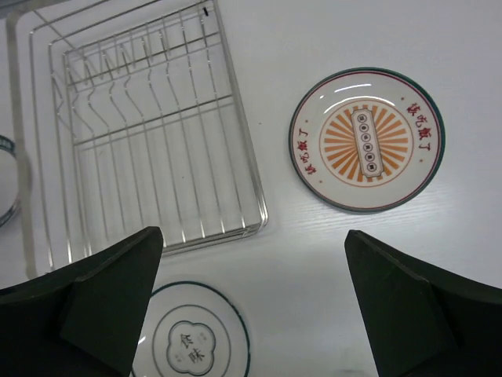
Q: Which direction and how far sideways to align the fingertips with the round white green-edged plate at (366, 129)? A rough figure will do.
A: 0.16 m right
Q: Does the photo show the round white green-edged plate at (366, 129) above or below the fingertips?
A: above
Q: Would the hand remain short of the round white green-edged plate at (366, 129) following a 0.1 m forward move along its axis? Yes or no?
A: yes
